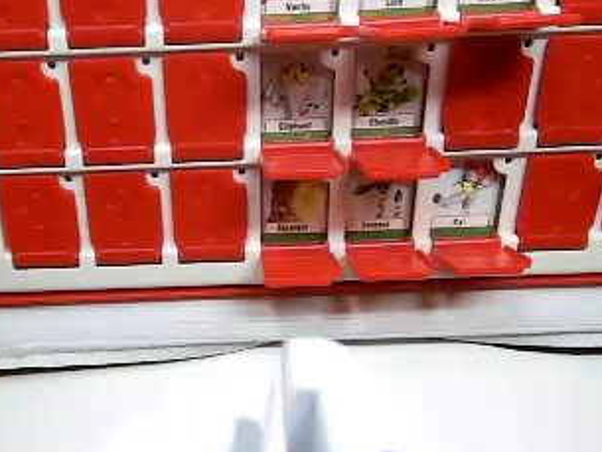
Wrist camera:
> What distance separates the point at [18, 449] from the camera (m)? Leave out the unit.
0.246
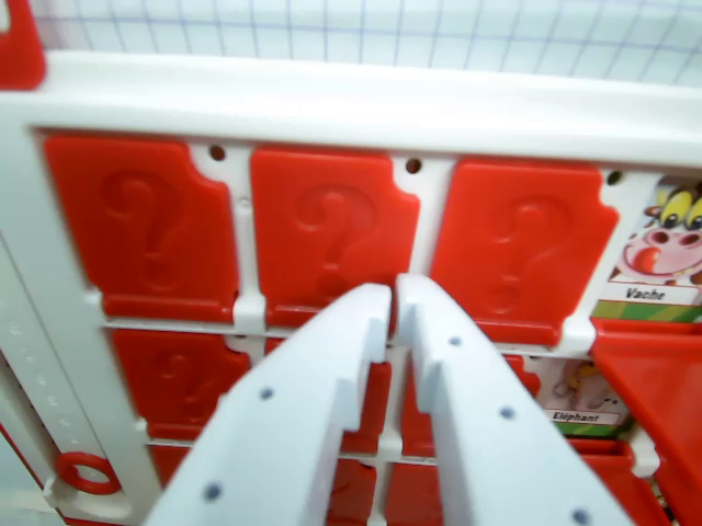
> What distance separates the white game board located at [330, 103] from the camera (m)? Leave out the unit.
0.054
